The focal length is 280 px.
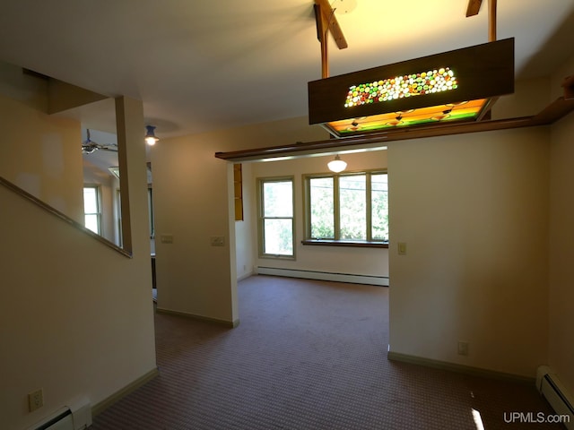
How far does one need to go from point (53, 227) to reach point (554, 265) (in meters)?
3.65

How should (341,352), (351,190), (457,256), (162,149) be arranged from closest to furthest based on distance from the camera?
(457,256), (341,352), (162,149), (351,190)

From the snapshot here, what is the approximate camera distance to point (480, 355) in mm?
2484

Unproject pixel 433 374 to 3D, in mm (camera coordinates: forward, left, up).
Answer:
(2535, -1305, -1425)

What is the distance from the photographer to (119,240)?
7.04 metres

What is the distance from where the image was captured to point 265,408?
2.18 metres

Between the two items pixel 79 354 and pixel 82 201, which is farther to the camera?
pixel 82 201

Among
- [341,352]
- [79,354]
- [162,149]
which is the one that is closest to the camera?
[79,354]

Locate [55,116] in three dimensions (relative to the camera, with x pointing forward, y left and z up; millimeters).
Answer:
(2809, 2286, 977)

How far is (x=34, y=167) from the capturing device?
2.66 metres

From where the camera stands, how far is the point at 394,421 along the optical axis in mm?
2016

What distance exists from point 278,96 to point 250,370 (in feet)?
8.34

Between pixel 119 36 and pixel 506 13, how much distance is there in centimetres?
205

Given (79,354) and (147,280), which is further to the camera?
(147,280)

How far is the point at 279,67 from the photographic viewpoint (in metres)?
1.99

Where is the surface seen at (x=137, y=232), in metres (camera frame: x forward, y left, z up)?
(2.55, 1.34, -0.16)

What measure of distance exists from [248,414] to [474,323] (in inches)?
79.6

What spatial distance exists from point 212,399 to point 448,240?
94.4 inches

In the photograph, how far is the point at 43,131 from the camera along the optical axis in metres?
2.71

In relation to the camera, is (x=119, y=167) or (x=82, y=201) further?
(x=82, y=201)

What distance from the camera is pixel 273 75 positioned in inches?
83.4

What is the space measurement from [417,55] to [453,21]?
1.29 ft

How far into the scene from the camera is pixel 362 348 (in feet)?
9.93
